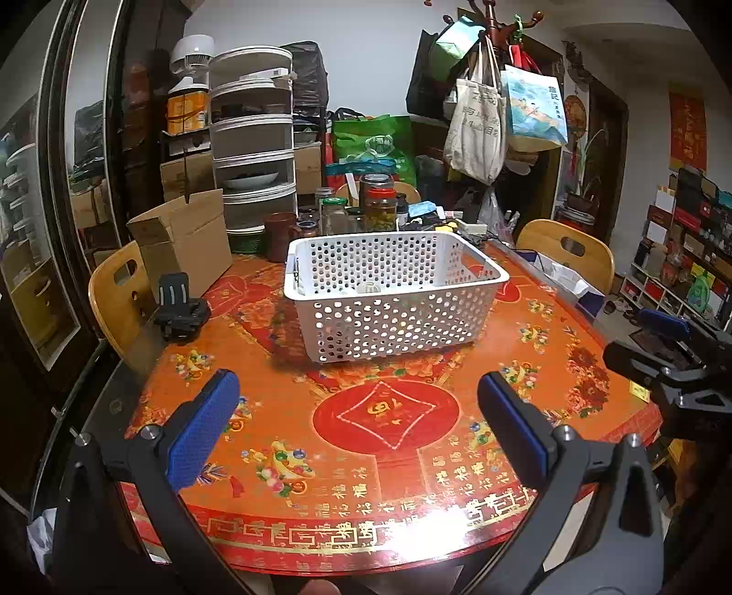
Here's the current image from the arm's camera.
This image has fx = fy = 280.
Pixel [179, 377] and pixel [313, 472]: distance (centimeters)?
around 25.2cm
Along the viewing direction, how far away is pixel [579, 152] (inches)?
around 64.4in
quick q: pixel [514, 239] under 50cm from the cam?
no
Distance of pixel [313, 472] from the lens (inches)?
around 9.8in
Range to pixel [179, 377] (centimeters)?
around 34.8cm
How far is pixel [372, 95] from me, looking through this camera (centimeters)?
around 128.1cm
